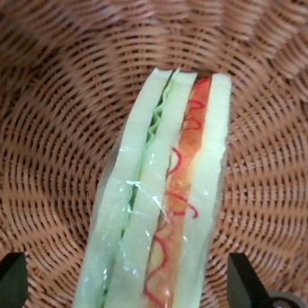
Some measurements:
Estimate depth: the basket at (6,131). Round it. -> 24 cm
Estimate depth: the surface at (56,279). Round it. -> 25 cm
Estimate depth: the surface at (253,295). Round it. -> 12 cm
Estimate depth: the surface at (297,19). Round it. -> 18 cm
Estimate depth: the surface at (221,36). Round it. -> 21 cm
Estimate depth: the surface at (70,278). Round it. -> 25 cm
